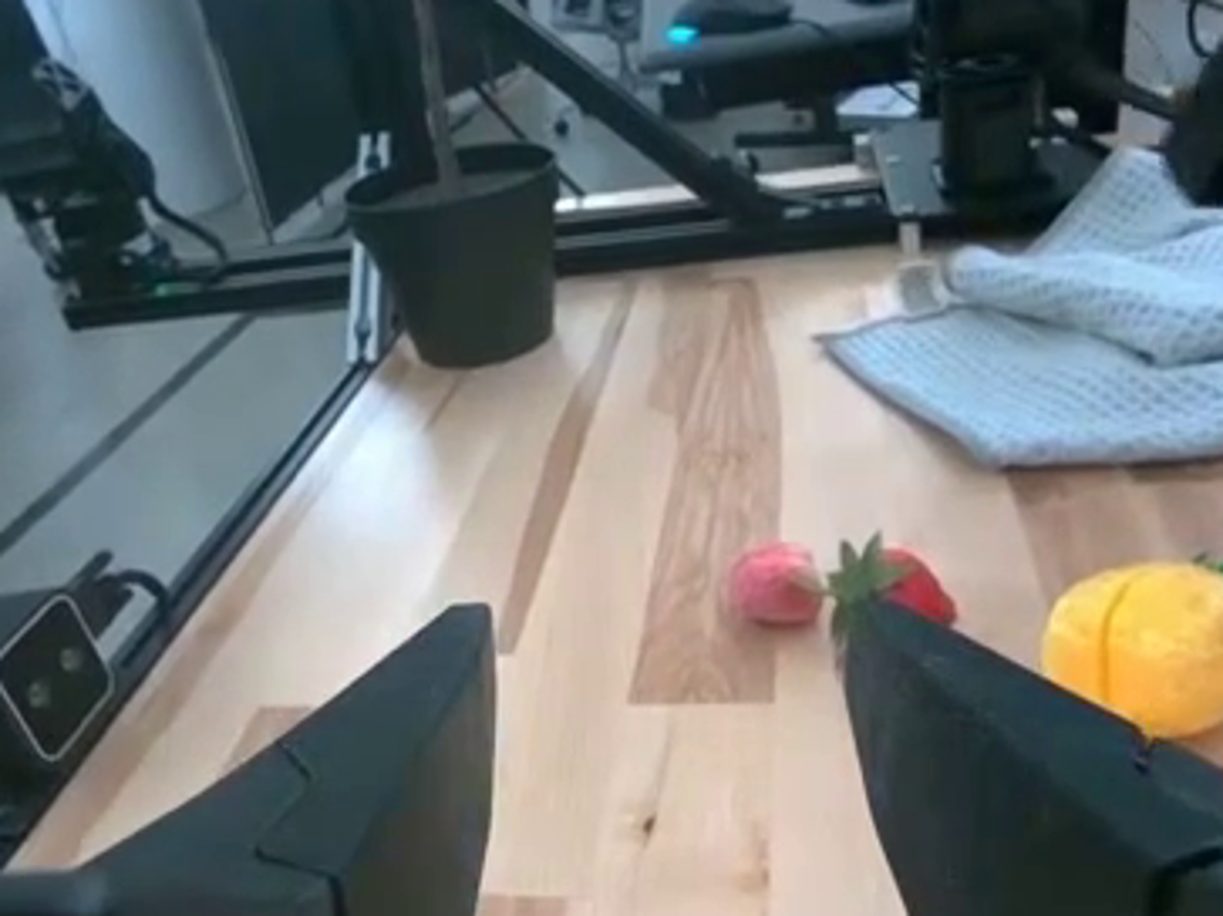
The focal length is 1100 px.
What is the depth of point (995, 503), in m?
0.410
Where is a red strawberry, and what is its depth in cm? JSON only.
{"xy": [877, 570], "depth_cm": 34.2}
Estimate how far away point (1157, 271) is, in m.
0.510
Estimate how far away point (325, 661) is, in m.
0.398
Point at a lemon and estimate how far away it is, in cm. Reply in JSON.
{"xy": [1153, 628], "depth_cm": 28.3}
